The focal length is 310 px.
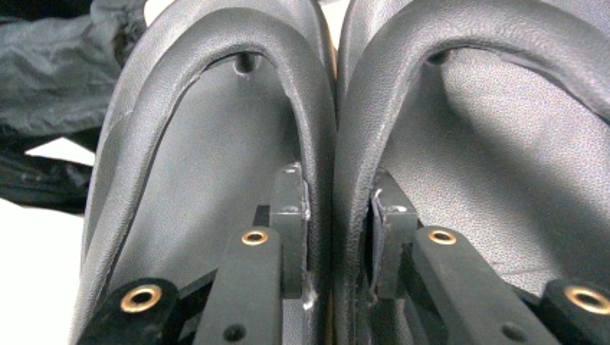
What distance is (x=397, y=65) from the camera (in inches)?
3.36

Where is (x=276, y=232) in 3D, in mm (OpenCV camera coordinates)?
(-6, 14, 74)

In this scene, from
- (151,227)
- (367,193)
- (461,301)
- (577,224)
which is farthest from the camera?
(151,227)

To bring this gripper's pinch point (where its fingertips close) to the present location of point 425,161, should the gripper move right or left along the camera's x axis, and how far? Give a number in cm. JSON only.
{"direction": "right", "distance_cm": 3.7}

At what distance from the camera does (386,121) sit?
84 millimetres

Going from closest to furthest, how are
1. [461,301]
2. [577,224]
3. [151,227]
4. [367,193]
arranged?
[461,301] → [367,193] → [577,224] → [151,227]

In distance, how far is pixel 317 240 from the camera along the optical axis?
0.284 ft

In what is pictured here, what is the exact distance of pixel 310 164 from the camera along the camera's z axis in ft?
0.297

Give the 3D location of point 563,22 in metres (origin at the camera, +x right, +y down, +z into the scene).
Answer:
(0.071, -0.041, 0.085)

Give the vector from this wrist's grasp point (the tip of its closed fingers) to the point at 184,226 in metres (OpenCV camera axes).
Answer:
(-0.061, 0.017, 0.025)

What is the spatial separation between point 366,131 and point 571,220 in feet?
0.271

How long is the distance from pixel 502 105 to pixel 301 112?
8.5cm

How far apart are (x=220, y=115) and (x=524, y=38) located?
12.3 centimetres

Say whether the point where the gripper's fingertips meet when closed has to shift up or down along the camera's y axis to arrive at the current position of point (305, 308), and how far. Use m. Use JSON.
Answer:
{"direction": "down", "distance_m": 0.031}

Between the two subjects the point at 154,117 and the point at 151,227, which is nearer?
the point at 154,117

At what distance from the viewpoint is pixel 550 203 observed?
110 millimetres

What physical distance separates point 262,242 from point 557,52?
0.093 m

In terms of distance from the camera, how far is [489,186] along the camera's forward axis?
0.117 metres

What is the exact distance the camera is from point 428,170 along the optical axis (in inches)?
4.63

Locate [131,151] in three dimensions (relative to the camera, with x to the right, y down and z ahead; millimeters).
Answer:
(-65, -8, 118)

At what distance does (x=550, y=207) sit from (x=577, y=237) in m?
0.012

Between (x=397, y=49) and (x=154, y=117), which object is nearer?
(x=397, y=49)

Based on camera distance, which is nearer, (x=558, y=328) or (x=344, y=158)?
(x=558, y=328)

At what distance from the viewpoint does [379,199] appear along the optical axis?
0.078 meters

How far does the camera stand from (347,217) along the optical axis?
0.269 feet

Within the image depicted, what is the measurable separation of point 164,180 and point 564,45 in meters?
0.155

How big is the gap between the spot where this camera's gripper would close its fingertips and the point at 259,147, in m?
0.043
